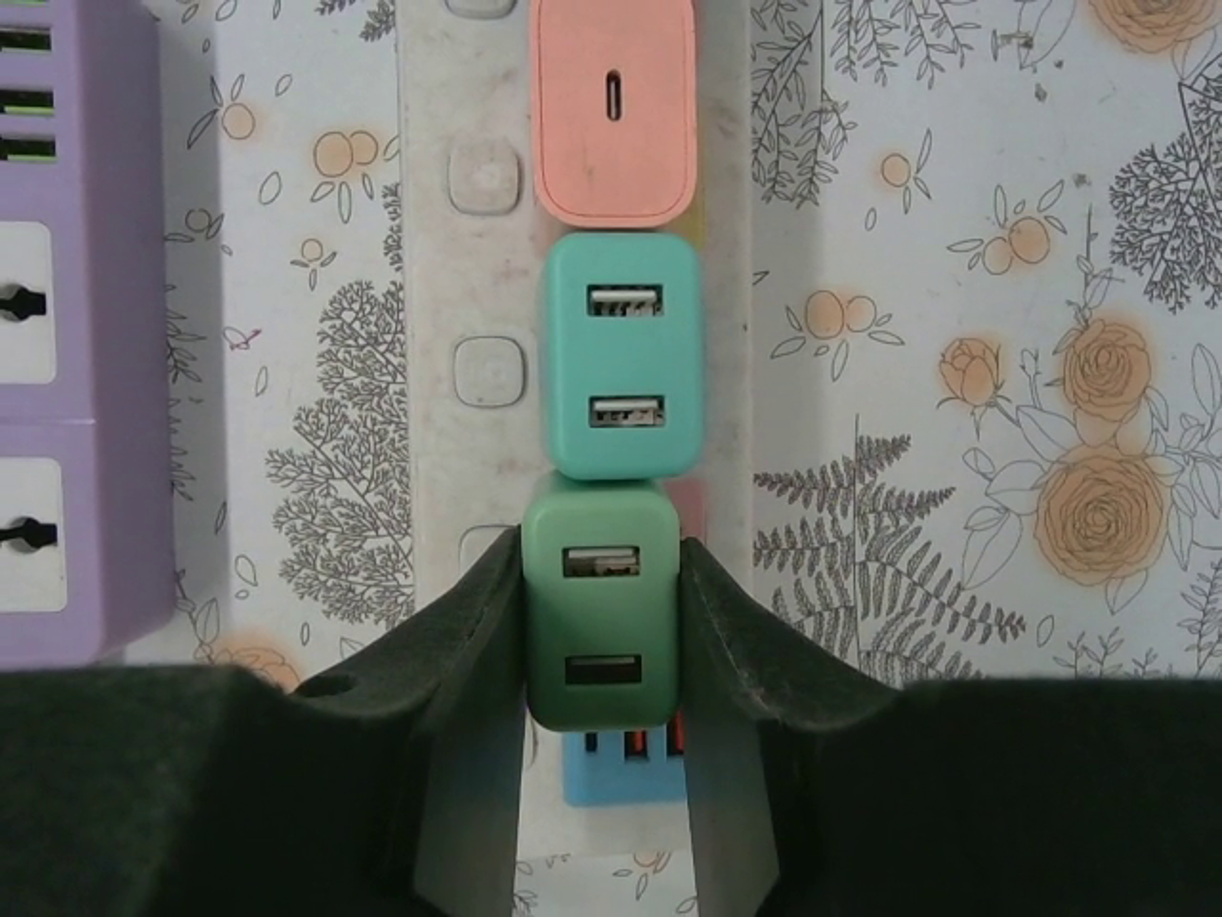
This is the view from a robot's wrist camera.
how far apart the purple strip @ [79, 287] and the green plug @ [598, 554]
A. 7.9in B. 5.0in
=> B
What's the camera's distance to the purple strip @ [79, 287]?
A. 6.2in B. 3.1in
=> A
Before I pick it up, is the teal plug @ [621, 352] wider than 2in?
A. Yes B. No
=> B
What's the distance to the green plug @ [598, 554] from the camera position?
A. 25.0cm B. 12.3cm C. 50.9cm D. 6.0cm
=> B
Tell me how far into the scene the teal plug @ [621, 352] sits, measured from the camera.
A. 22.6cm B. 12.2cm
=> B
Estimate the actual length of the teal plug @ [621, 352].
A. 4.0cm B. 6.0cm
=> A
